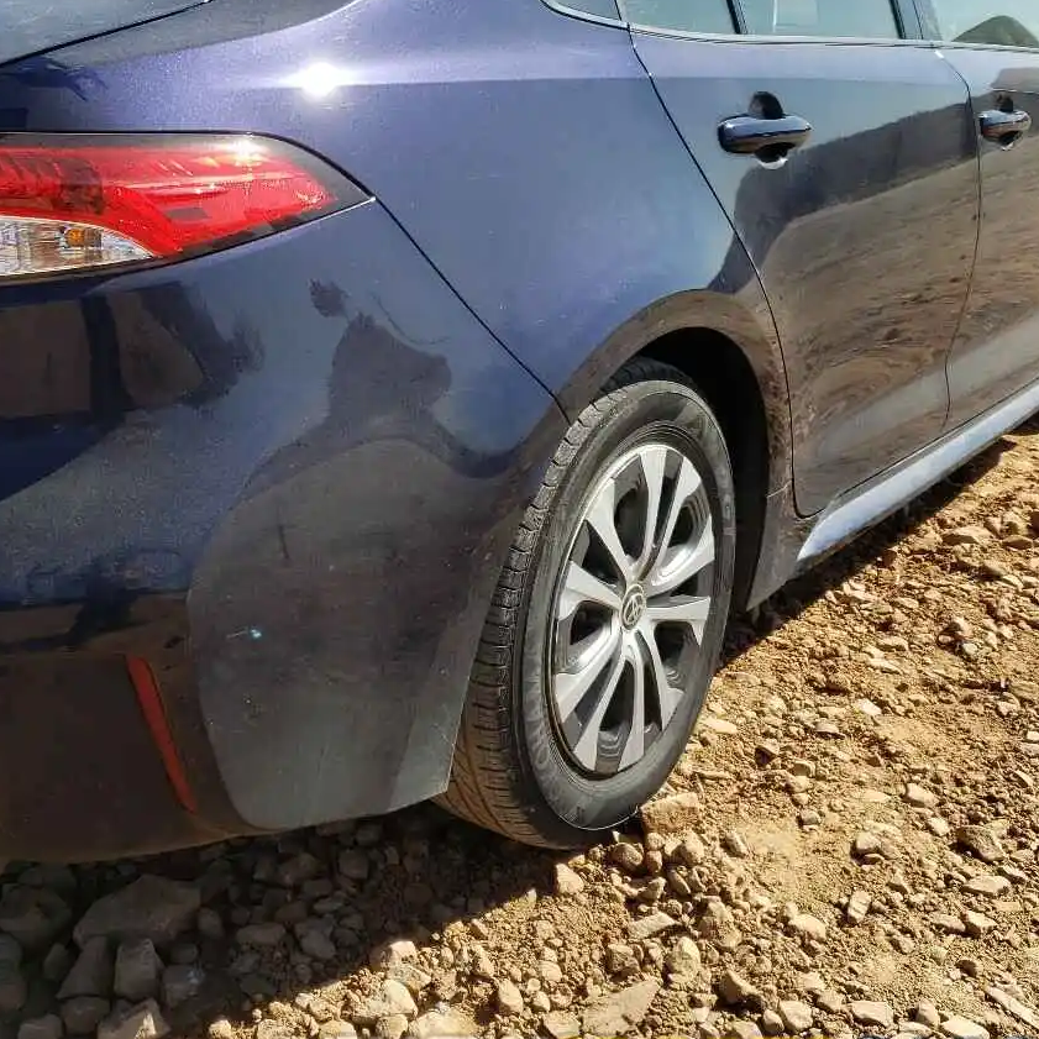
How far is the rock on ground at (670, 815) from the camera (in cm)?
243.6
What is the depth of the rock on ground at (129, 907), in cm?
218.2
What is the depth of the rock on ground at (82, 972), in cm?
207.4
